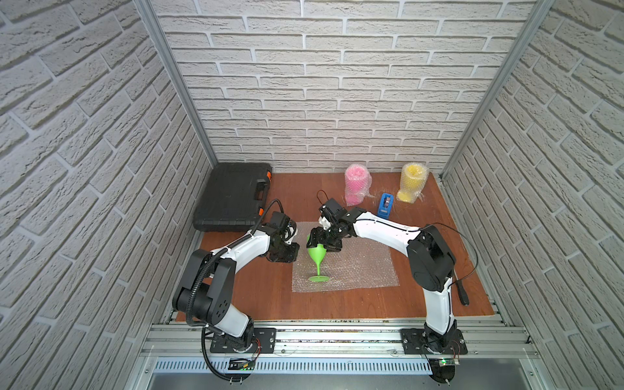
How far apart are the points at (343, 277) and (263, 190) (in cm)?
53.3
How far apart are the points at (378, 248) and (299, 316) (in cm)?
39.8
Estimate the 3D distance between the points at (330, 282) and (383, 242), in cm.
36.3
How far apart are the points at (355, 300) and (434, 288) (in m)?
0.387
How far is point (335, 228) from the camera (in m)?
0.701
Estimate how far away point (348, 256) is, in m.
0.940
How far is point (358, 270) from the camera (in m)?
0.905
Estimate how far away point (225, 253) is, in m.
0.505
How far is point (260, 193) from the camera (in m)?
1.112
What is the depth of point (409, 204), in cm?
111.1
